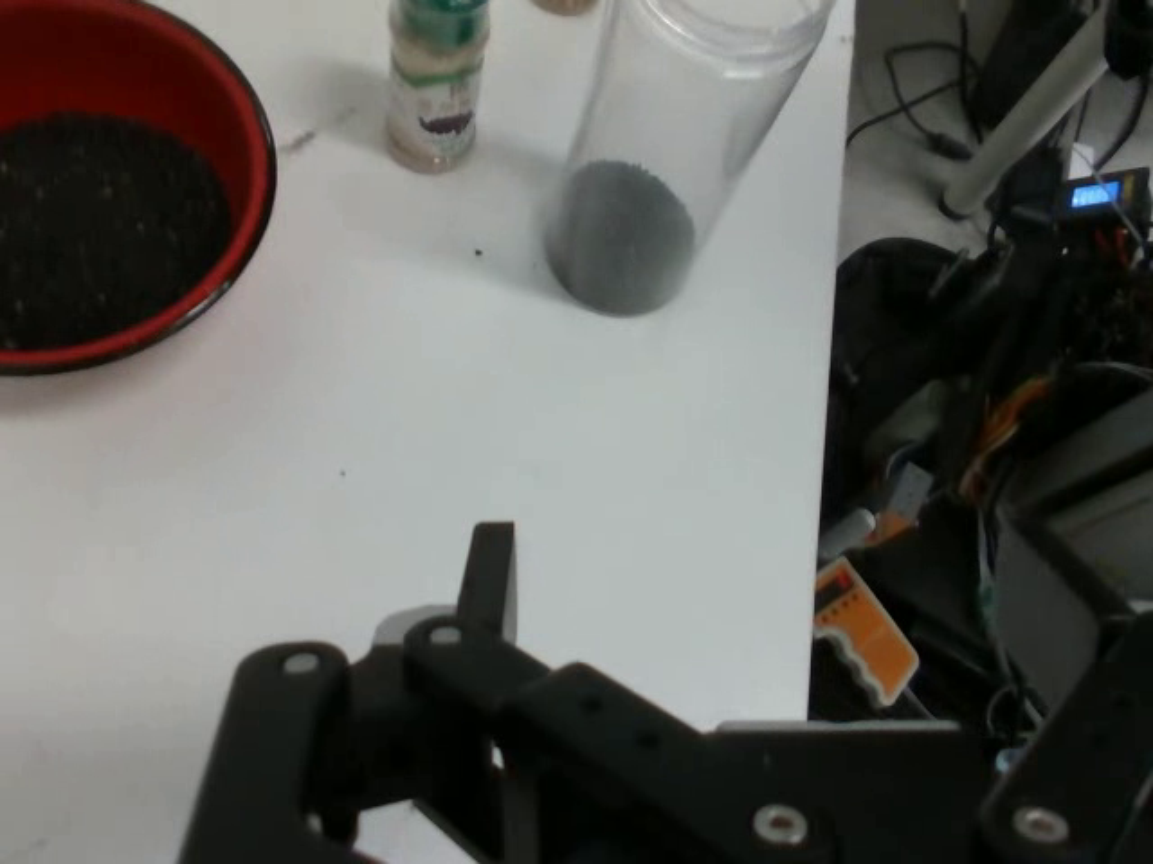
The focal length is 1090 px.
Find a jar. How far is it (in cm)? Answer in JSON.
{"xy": [656, 162], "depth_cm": 35.8}
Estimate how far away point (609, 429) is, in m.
0.444
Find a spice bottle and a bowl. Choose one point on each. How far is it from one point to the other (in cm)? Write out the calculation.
Spice bottle: pixel (433, 89), depth ≈ 42.1 cm
Bowl: pixel (108, 198), depth ≈ 40.4 cm
Gap in the image plane ≈ 12.6 cm
Depth gap = 42.1 − 40.4 = 1.7 cm
Total distance = √(gap in the image plane² + depth gap²) = √(12.6² + 1.7²) = 12.7 cm
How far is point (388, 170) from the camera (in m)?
0.468
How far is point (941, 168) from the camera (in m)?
1.184
